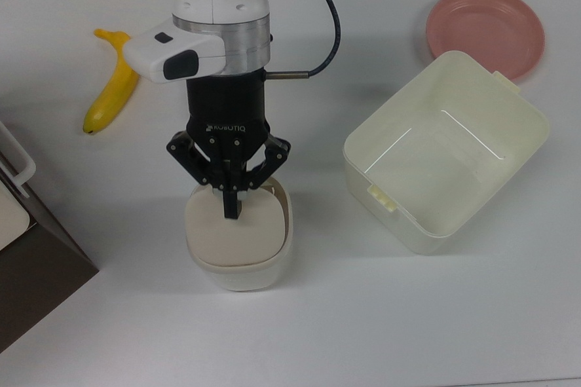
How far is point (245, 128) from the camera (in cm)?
58.0
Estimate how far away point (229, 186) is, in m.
0.628
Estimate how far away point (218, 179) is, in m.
0.613
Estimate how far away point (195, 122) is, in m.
0.584
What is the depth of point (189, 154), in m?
0.606
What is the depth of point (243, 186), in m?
0.619
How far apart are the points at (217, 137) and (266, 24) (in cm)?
12.9
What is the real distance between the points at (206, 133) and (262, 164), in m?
0.066
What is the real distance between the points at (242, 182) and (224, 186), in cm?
2.0
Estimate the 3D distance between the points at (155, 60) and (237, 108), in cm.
9.3
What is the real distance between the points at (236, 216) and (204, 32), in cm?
22.0
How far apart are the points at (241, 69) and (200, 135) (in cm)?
10.1
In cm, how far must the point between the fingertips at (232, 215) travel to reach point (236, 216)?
1.3
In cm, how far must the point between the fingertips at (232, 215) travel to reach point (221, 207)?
1.8
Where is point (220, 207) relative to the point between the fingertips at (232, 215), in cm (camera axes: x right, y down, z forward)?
-1.2, -0.9, -1.1
